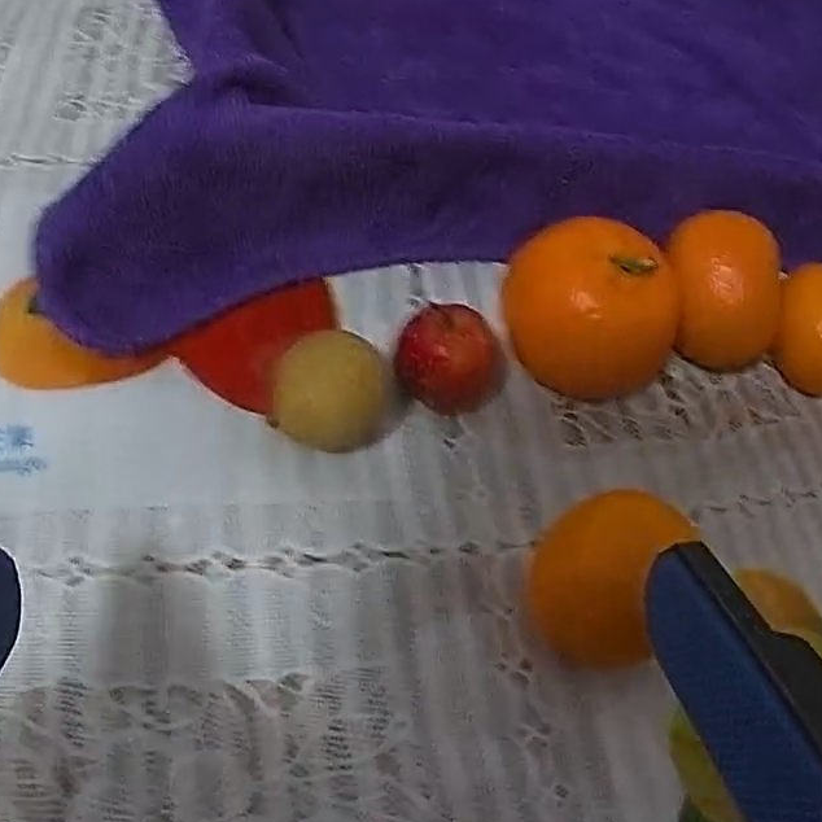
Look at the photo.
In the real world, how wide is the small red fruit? approximately 2.3 cm
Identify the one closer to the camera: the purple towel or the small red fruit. the small red fruit
